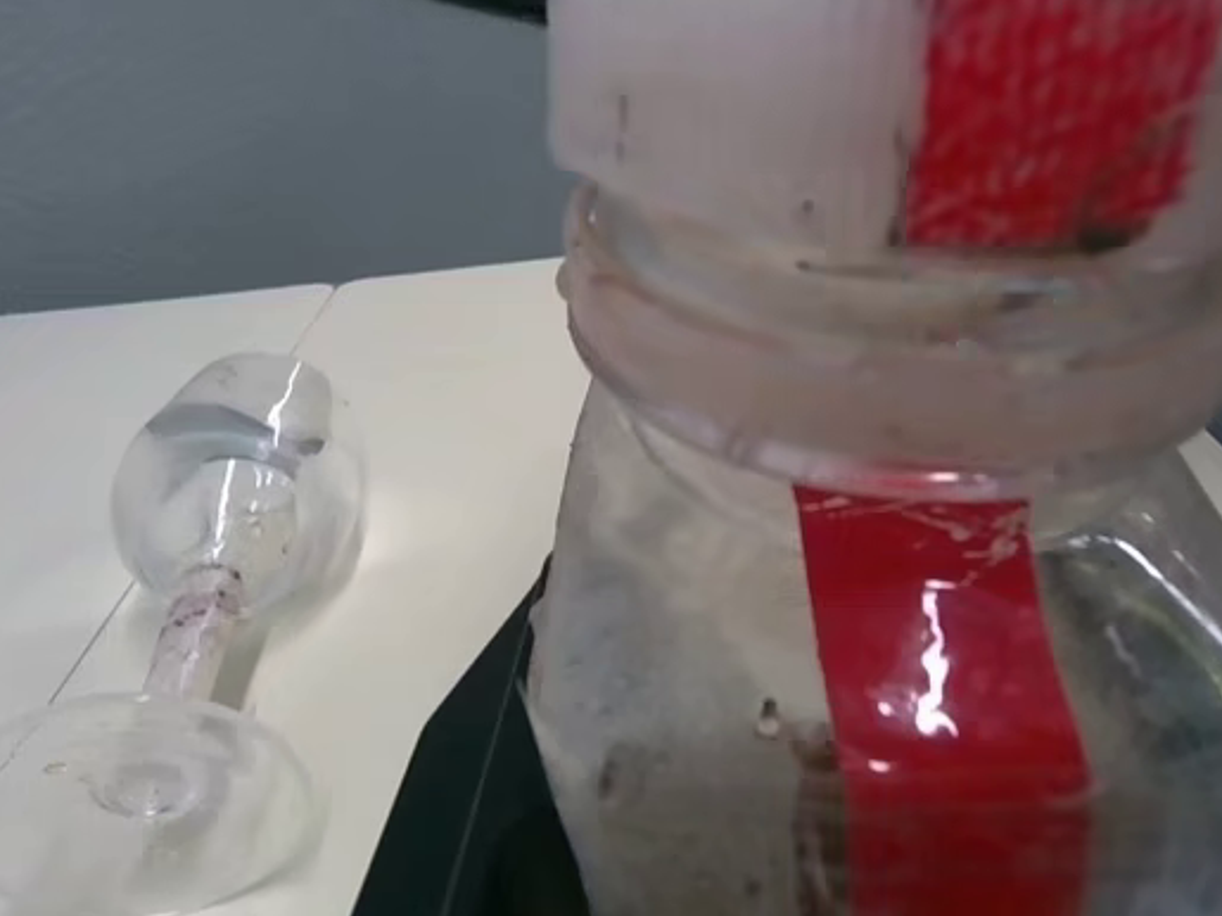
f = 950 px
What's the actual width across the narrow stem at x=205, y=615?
1.7cm

